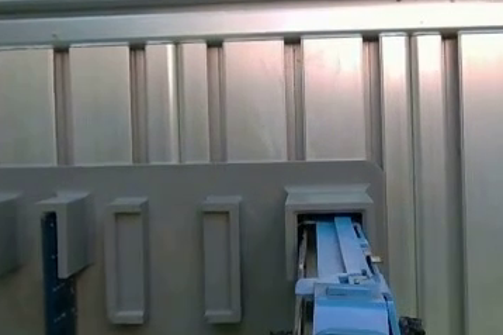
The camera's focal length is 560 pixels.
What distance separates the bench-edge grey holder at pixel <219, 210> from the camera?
Looking through the camera, the bench-edge grey holder at pixel <219, 210> is about 266 millimeters away.
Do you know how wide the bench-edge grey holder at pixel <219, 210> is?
The bench-edge grey holder at pixel <219, 210> has a width of 18 millimeters.
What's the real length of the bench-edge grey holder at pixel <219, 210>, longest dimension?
The length of the bench-edge grey holder at pixel <219, 210> is about 60 millimeters.
